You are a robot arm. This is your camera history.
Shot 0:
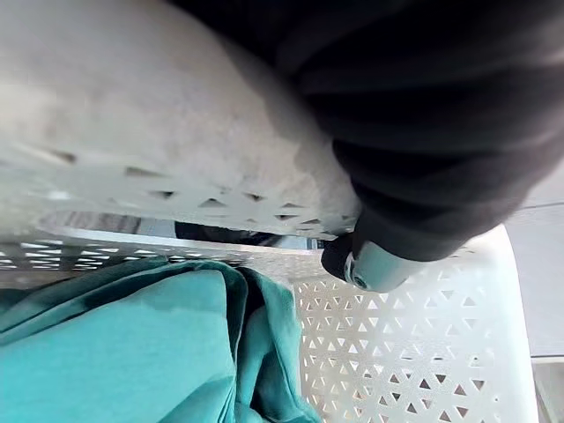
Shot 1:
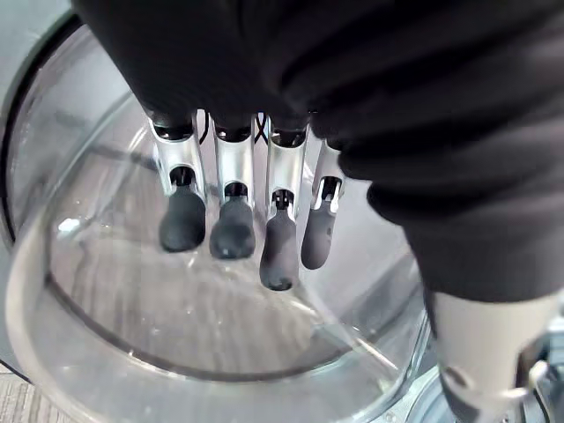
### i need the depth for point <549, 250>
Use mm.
46 mm

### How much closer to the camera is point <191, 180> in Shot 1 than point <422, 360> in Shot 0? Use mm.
28 mm

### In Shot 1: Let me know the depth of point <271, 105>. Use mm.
62 mm

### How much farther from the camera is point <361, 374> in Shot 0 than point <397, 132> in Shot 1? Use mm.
135 mm

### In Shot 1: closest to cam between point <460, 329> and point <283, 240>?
point <460, 329>

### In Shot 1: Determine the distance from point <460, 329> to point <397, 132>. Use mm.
49 mm

